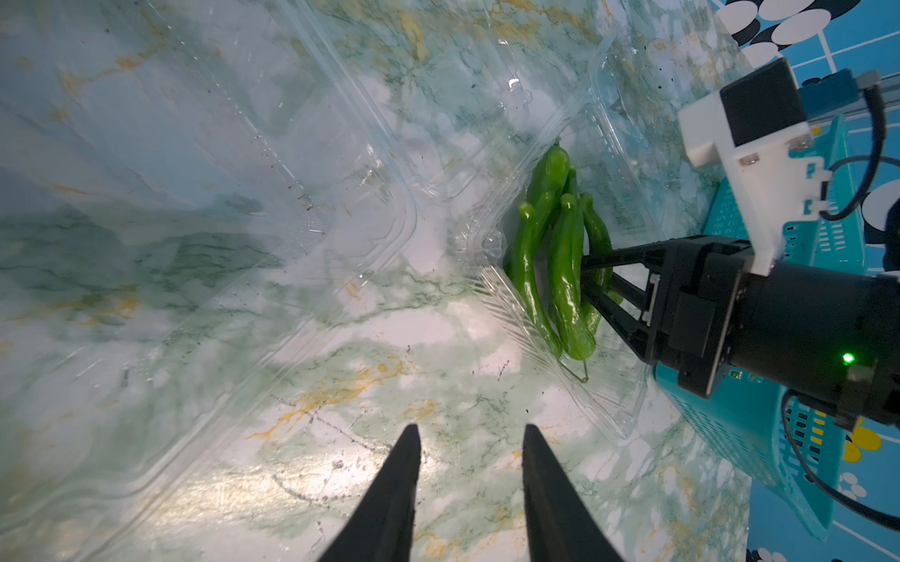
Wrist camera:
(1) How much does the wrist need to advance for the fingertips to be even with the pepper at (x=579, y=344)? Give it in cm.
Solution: Estimated 11.0 centimetres.
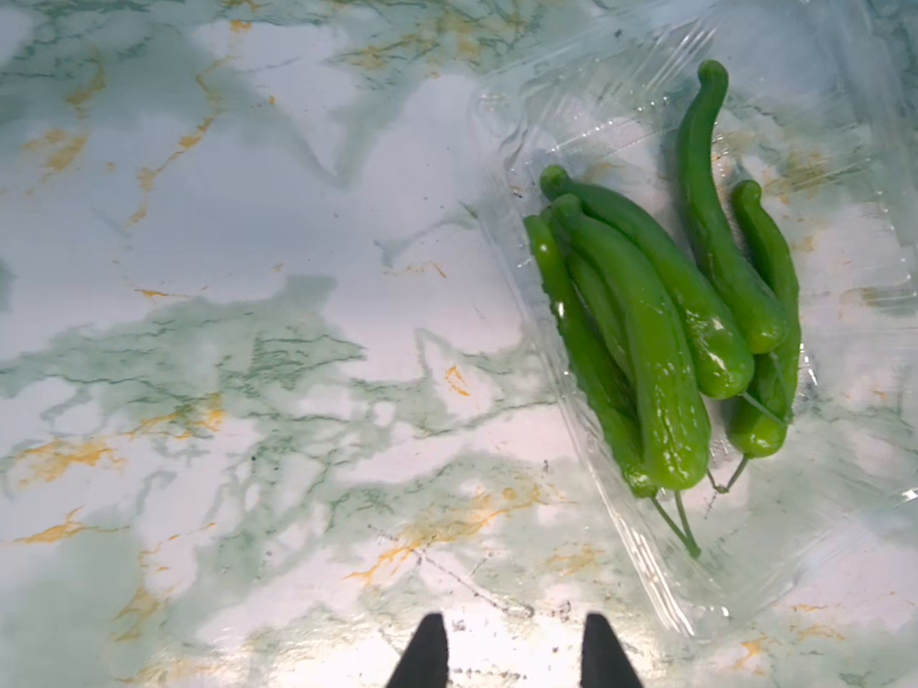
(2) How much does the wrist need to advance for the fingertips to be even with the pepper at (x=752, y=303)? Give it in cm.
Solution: Estimated 11.8 centimetres.
